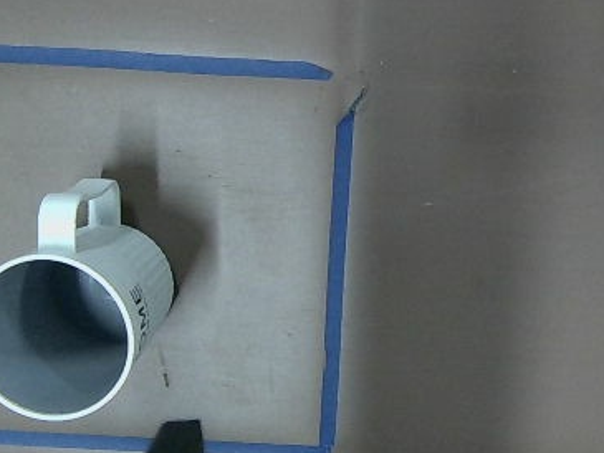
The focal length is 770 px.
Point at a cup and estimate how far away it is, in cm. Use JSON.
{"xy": [62, 319], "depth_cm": 45.4}
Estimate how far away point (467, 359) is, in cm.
47.5
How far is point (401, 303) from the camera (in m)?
0.468
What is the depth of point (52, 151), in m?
0.449
